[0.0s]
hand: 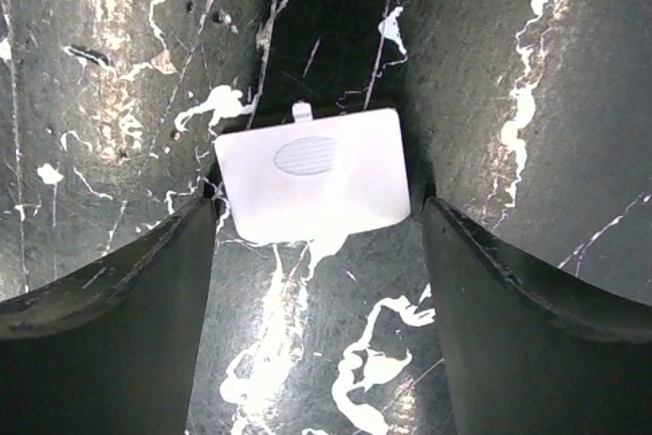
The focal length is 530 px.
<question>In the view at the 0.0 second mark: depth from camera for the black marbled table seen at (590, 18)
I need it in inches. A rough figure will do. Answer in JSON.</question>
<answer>{"estimate_in": 5}</answer>
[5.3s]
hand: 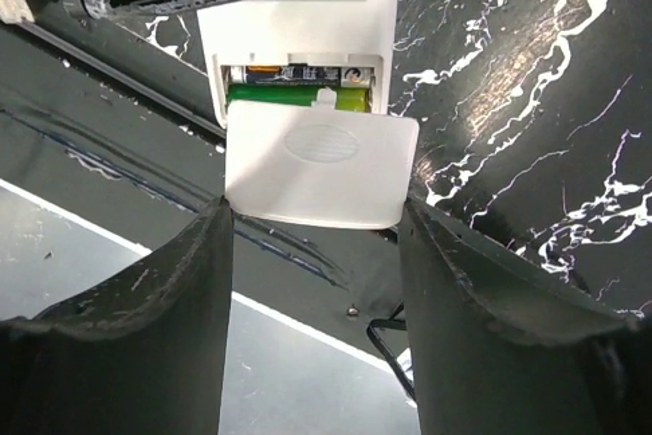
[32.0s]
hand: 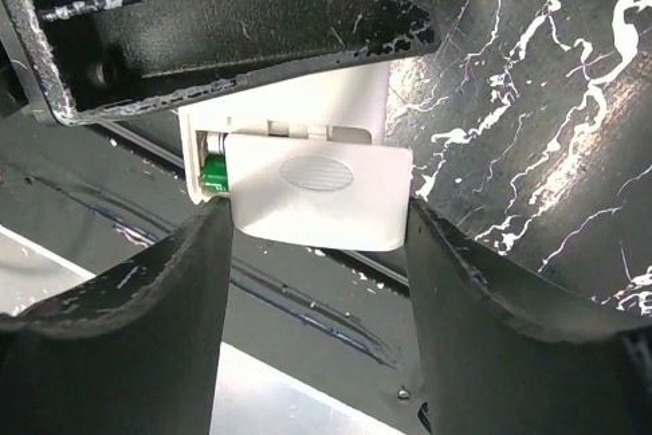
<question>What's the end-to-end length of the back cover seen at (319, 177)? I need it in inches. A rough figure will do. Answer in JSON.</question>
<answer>{"estimate_in": 2}</answer>
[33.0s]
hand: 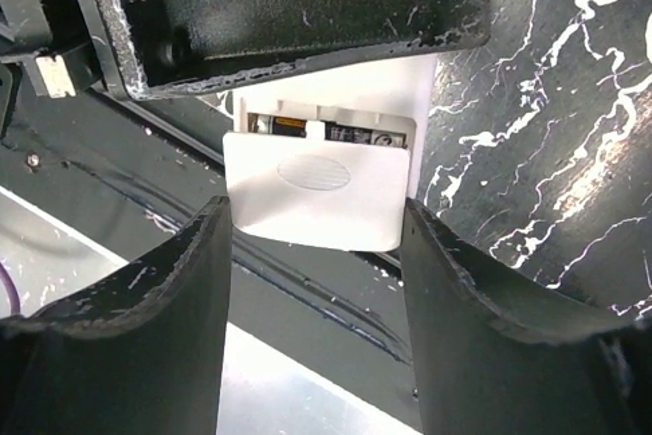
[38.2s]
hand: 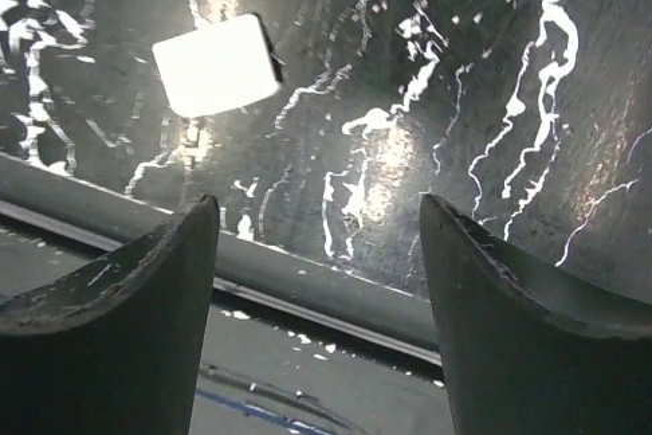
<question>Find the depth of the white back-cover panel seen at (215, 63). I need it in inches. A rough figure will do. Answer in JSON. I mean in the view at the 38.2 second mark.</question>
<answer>{"estimate_in": 9}</answer>
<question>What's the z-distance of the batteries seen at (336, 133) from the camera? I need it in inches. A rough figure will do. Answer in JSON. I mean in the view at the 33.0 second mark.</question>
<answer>{"estimate_in": 5}</answer>
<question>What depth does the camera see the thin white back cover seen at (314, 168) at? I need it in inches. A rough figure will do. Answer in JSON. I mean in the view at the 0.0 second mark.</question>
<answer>{"estimate_in": 6}</answer>
